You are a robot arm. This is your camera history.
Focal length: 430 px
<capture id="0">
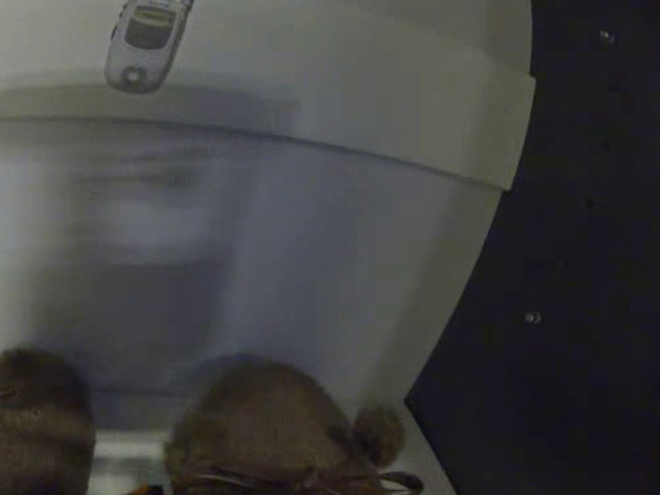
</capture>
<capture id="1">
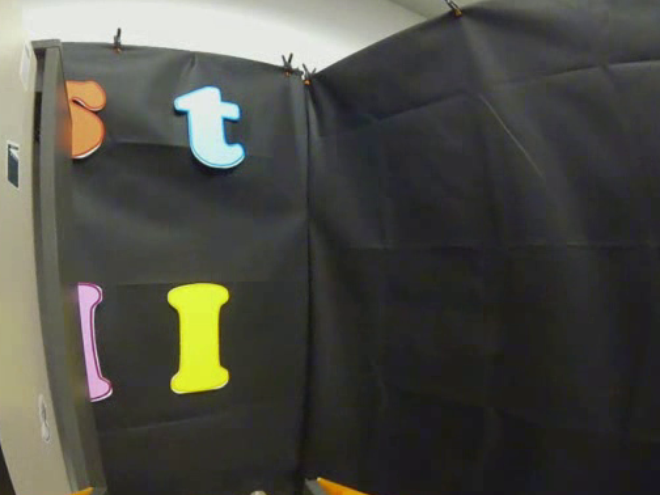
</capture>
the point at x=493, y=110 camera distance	705 mm
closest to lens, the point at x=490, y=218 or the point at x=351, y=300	the point at x=490, y=218
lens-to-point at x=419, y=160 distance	818 mm
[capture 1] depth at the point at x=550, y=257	630 mm
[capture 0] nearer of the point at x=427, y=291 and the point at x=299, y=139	the point at x=299, y=139
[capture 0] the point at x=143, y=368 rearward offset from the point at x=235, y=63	44 mm
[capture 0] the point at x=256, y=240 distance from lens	176 mm
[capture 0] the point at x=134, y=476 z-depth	137 mm
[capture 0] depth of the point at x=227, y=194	163 mm
